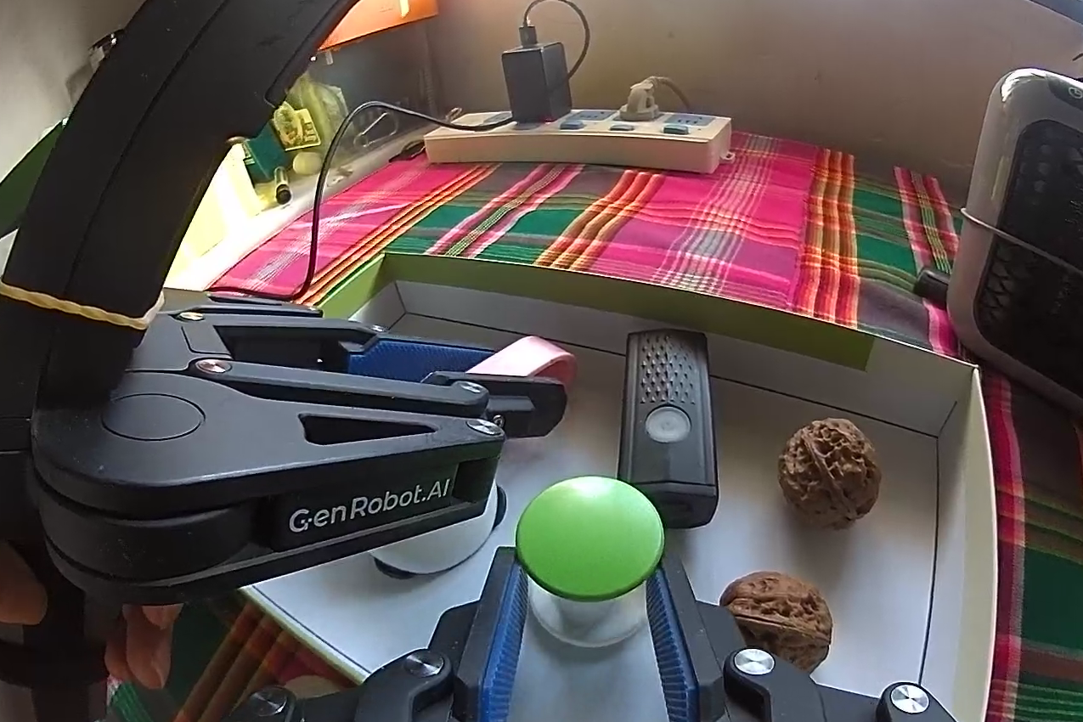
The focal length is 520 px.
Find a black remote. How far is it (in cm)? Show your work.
Pixel: (668, 450)
Endpoints: (622, 431), (713, 427)
Size in pixels = sqrt((713 - 622)^2 + (431 - 427)^2) = 91 px
Real size ≈ 2.6 cm
Distance = focal length * real size / size in pixels = 520 * 2.6 / 91 = 14.9 cm
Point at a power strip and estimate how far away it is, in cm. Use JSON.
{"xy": [677, 140], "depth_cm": 31.2}
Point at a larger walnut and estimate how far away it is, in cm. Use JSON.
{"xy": [781, 615], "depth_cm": 10.4}
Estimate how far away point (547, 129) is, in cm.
35.3
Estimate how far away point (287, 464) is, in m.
0.066
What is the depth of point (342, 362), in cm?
14.2
